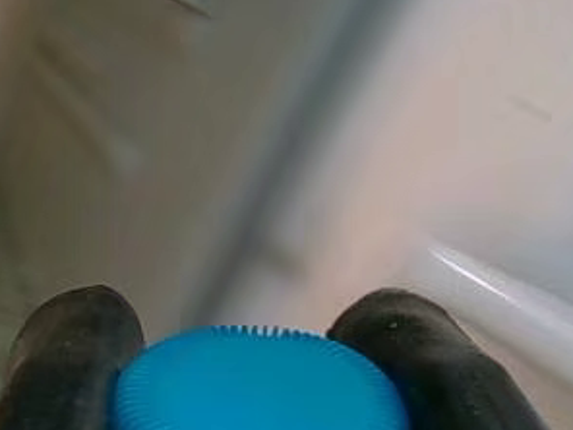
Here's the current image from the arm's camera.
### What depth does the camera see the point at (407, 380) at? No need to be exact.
The point at (407, 380) sits about 0.08 meters away.

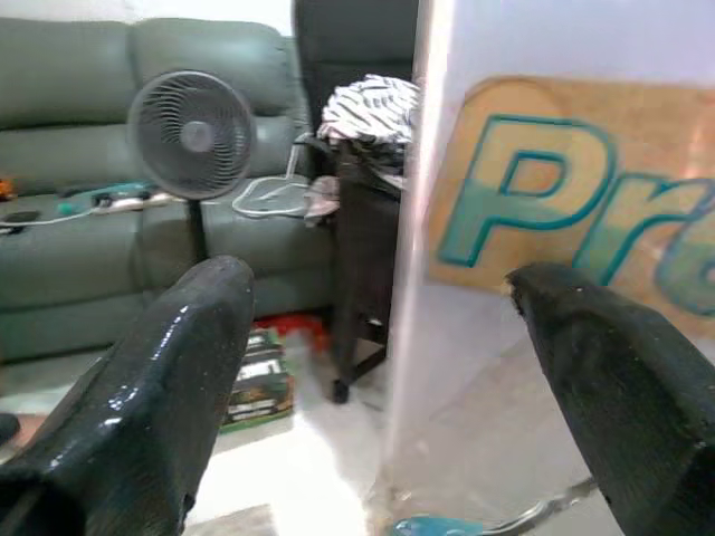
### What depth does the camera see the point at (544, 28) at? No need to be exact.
The point at (544, 28) sits about 0.09 meters away.

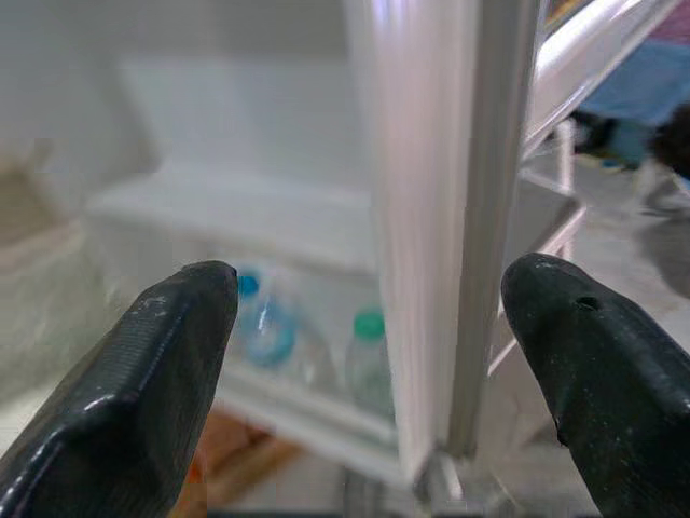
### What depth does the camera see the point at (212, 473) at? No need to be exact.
The point at (212, 473) sits about 0.82 meters away.

